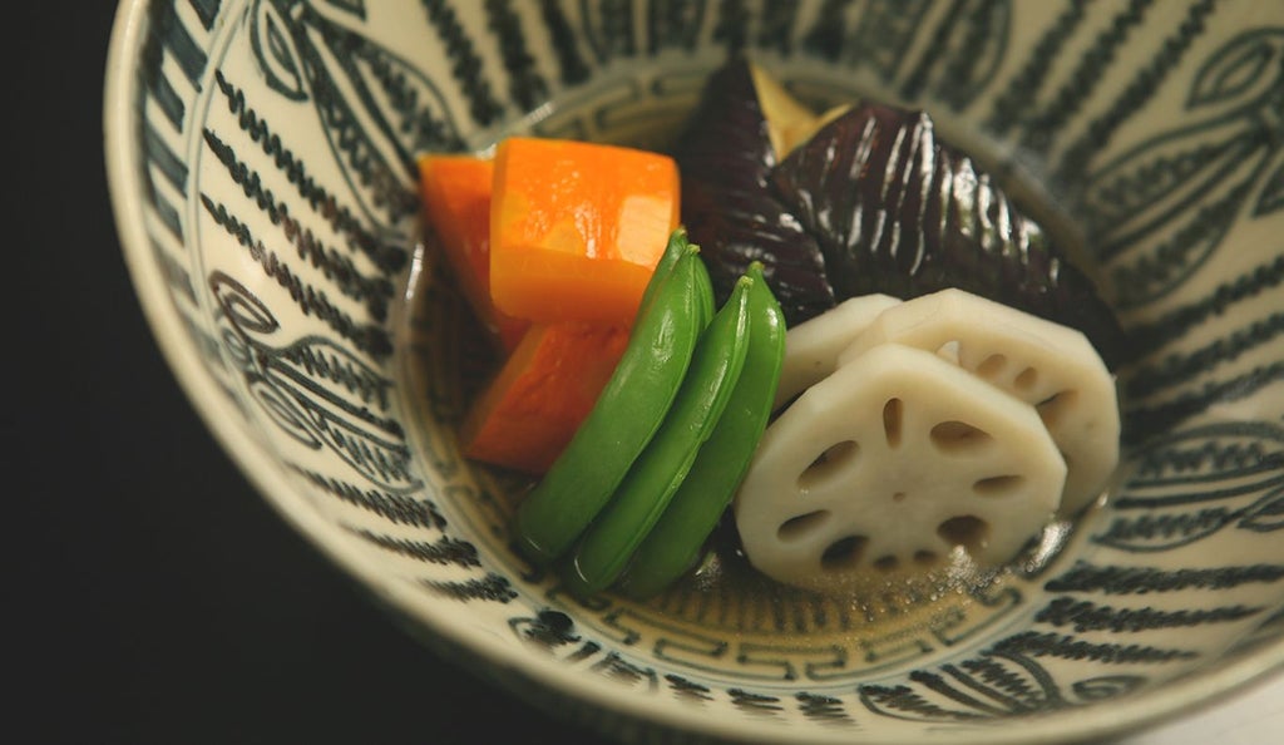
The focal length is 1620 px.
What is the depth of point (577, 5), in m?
0.310
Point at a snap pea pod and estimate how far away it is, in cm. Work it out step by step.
Pixel: (716, 455)
Opposite edges: (647, 596), (779, 304)
Span in the image = sqrt((779 - 647)^2 + (596 - 304)^2) = 320 px
True span: about 4.8 cm
Depth = focal length * true span / span in the image = 1620 * 4.8 / 320 = 24.3 cm
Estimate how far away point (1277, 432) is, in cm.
26.3
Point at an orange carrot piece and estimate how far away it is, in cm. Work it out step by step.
Pixel: (468, 233)
Opposite edges: (442, 157), (505, 350)
Span in the image = sqrt((505 - 442)^2 + (350 - 157)^2) = 203 px
True span: about 3.5 cm
Depth = focal length * true span / span in the image = 1620 * 3.5 / 203 = 27.9 cm
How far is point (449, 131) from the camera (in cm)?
30.0
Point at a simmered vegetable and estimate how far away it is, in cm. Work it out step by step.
Pixel: (928, 222)
Opposite edges: (793, 153), (1121, 332)
Span in the image = sqrt((1121 - 793)^2 + (332 - 153)^2) = 374 px
True span: about 6.2 cm
Depth = focal length * true span / span in the image = 1620 * 6.2 / 374 = 26.9 cm
